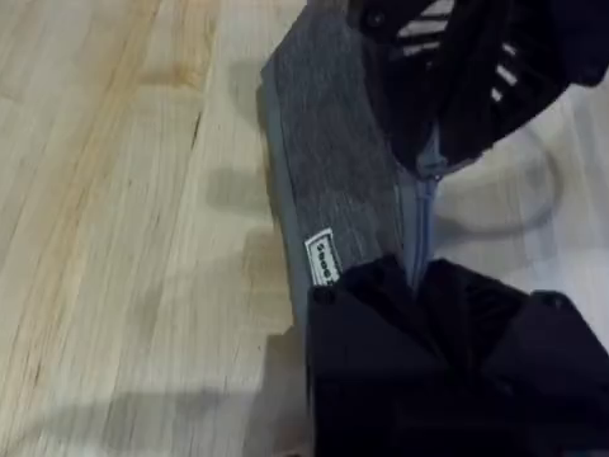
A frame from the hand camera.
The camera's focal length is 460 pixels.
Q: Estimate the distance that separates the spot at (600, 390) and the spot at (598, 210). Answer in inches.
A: My estimate is 9.7 in.
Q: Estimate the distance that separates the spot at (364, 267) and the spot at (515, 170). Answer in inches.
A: My estimate is 8.3 in.
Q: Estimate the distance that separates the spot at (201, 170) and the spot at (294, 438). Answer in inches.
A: My estimate is 6.8 in.
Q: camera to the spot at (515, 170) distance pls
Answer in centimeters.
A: About 33.5 cm.
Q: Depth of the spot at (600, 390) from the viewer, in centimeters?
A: Maybe 12.6 cm.
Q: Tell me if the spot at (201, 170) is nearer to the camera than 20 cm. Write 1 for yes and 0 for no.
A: 0
